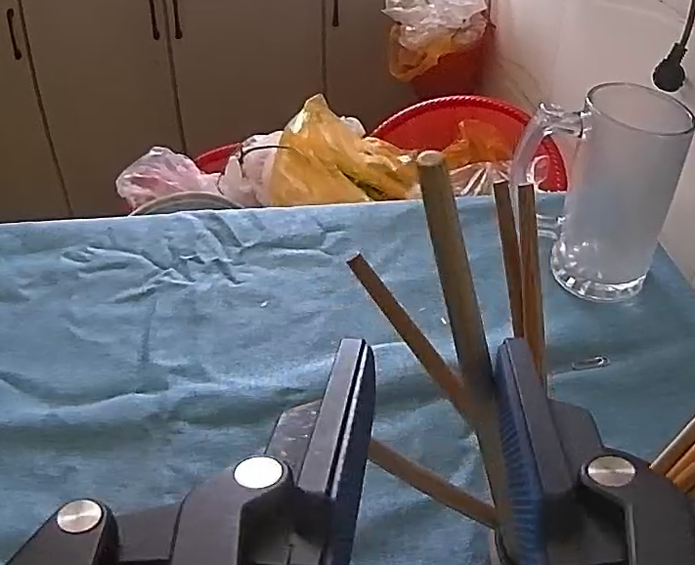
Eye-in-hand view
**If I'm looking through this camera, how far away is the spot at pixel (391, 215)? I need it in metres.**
0.513 metres.

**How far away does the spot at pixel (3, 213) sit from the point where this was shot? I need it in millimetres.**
1547 millimetres.

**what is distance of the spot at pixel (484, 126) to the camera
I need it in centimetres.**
86.3 centimetres.

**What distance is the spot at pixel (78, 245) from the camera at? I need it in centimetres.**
48.3 centimetres.

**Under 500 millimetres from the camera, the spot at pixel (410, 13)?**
No.

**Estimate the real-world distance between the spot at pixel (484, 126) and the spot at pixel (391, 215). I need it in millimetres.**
426 millimetres.

